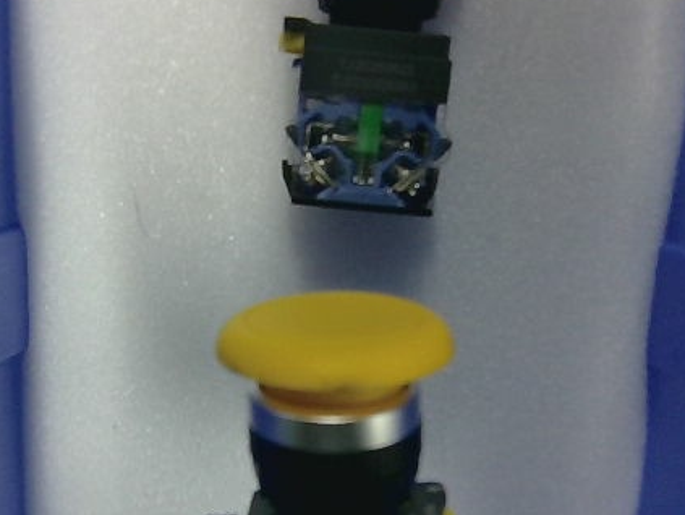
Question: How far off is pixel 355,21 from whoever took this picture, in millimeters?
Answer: Roughly 168 mm.

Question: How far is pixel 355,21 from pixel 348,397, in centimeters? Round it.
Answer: Roughly 9 cm.

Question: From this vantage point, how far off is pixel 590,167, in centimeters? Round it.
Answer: Roughly 20 cm.

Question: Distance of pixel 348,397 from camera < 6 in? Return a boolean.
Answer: True

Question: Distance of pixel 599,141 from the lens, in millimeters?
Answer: Roughly 200 mm.

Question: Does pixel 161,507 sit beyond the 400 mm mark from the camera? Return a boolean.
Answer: False

